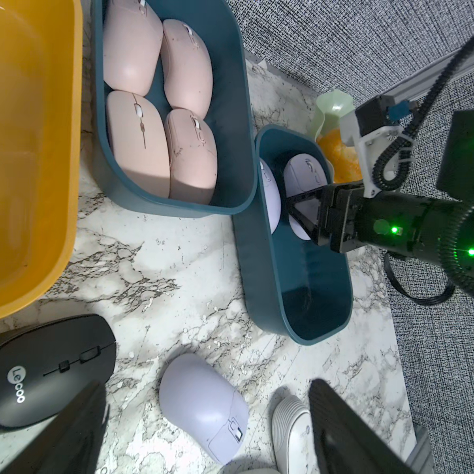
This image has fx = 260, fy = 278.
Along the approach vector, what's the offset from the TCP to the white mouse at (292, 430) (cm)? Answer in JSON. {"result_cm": 11.4}
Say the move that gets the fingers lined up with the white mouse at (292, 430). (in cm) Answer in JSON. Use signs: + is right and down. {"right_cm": 10.2, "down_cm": 22.5}
